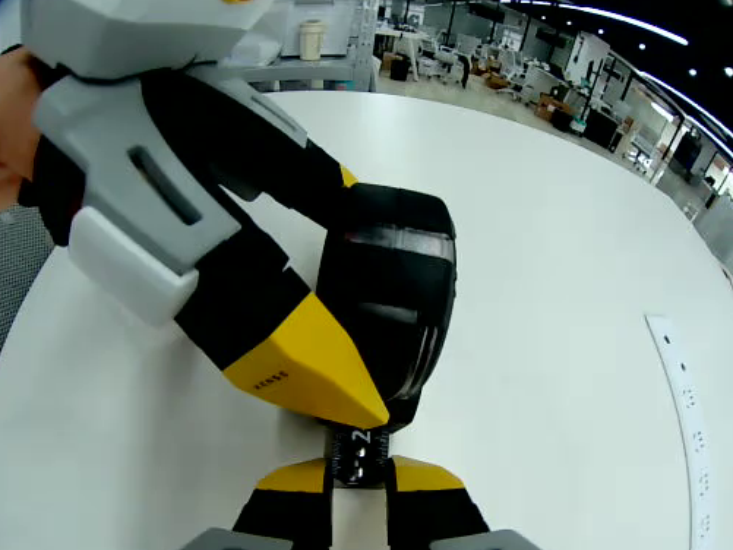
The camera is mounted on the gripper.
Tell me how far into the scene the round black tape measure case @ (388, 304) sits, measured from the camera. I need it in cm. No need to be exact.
9 cm

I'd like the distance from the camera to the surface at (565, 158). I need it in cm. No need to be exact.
42 cm

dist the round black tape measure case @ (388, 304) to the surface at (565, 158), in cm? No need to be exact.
51 cm

